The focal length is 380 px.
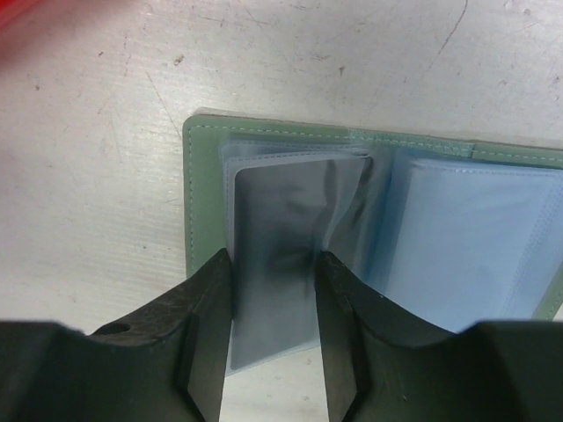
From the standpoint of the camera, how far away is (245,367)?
0.529ft

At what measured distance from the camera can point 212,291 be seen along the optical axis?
3.89 inches

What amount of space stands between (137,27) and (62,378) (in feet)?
0.388

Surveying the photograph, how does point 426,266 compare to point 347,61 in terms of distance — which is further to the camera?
point 426,266

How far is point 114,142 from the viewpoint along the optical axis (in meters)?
0.142

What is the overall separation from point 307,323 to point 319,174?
0.069 m

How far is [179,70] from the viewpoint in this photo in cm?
12.9

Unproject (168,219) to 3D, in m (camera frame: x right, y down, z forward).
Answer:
(-0.046, 0.003, 0.156)

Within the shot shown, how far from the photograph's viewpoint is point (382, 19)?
0.120 metres

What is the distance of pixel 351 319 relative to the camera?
8.0 centimetres

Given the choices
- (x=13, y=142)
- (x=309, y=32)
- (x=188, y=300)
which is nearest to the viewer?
(x=188, y=300)

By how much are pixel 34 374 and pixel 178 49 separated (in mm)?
116

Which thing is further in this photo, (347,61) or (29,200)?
(29,200)

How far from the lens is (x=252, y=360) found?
16.1 centimetres

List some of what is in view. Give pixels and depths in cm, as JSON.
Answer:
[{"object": "open card holder", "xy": [203, 194], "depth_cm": 15.0}]

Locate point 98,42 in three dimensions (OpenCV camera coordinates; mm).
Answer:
(-61, -56, 126)

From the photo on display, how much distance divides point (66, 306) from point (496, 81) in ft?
0.662

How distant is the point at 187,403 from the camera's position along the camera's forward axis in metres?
0.072
